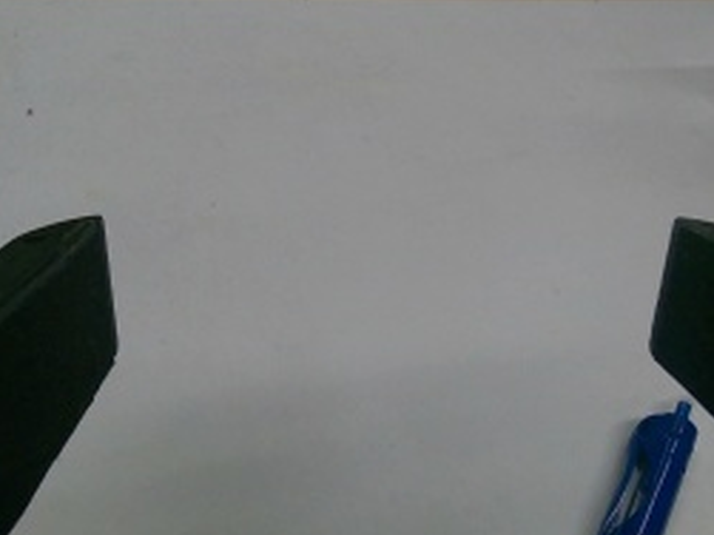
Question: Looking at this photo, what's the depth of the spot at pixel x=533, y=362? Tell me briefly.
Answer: Approximately 21.0 centimeters.

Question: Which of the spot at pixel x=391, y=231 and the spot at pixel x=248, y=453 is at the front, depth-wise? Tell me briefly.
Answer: Looks like the spot at pixel x=248, y=453.

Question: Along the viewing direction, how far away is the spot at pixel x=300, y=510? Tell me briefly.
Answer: About 16.8 centimeters.

